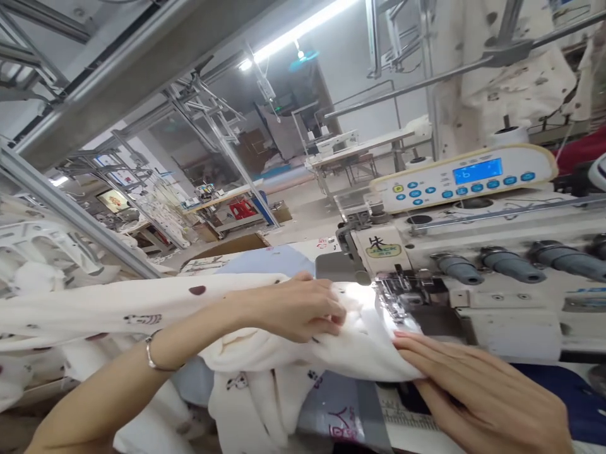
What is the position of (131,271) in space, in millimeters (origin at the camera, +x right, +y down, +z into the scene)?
(-617, 220, 592)

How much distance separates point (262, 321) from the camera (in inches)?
7.32

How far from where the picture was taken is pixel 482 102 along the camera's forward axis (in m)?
0.84

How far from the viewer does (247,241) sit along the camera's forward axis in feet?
3.98

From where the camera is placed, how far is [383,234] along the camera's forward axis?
24.5 cm

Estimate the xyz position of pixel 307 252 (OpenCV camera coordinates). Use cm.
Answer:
(0.8, 11.3, 67.4)

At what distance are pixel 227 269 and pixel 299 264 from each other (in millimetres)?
259

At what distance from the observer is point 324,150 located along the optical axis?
2298 mm

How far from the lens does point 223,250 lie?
1142mm

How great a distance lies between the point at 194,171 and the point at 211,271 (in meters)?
7.98

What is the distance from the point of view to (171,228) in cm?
266.6

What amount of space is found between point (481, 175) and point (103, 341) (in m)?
0.61

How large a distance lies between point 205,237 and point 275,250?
2.33 m

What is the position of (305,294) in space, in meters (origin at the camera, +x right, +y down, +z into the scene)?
(0.001, 0.093, 0.213)

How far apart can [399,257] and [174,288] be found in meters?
0.34

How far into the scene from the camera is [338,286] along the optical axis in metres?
0.30

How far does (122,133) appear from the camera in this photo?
6.016 ft

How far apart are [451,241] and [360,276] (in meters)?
0.10
